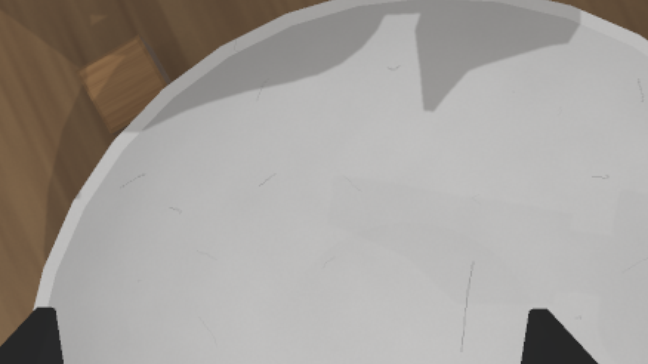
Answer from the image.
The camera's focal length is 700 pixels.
approach-axis distance from fingertips to the block:
8 centimeters
side offset from the gripper to the block:
5 centimeters left
Image-frame vertical shift to point the fingers at the block:
Up
